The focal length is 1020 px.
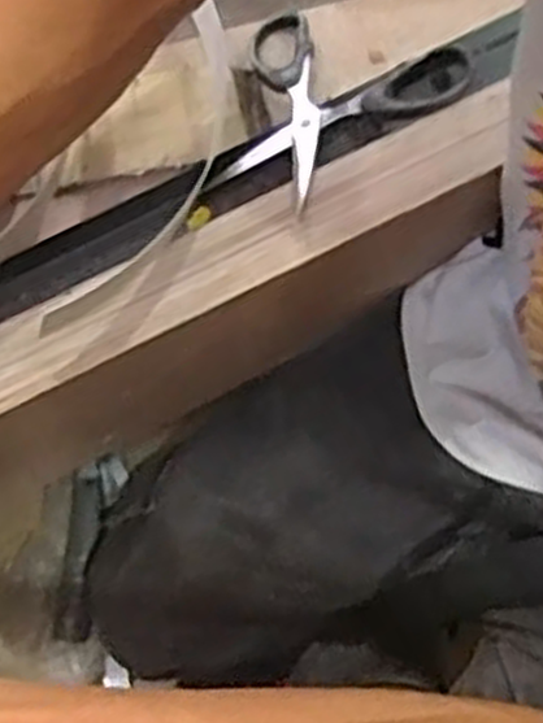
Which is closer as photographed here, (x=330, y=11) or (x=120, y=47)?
(x=120, y=47)

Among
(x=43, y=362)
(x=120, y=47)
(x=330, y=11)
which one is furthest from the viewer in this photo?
(x=330, y=11)

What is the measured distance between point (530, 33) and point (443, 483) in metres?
0.26

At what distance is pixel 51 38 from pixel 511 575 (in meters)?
0.32

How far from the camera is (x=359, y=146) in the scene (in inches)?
18.24

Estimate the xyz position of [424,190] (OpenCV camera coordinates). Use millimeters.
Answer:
(66, -75, 451)

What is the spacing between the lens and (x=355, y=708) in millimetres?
340

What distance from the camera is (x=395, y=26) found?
515mm

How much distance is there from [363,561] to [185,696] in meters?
0.23

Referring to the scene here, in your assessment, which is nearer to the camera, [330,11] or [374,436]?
[330,11]

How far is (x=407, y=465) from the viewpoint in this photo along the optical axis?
1.868 ft

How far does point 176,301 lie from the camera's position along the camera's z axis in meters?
0.43

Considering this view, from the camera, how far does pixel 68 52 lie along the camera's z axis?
0.35 metres

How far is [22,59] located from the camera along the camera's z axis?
0.34 metres

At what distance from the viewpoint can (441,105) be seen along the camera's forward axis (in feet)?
1.51

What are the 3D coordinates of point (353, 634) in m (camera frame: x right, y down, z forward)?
(0.048, 0.162, 0.619)

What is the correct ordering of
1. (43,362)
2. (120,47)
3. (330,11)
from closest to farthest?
(120,47) → (43,362) → (330,11)

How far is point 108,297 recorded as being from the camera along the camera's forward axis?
1.395 feet

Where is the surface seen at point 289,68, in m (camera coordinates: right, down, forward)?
(0.008, -0.138, 0.478)

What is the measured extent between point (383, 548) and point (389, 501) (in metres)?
0.03

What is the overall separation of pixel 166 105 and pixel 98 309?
121mm

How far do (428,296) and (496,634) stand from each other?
0.611ft
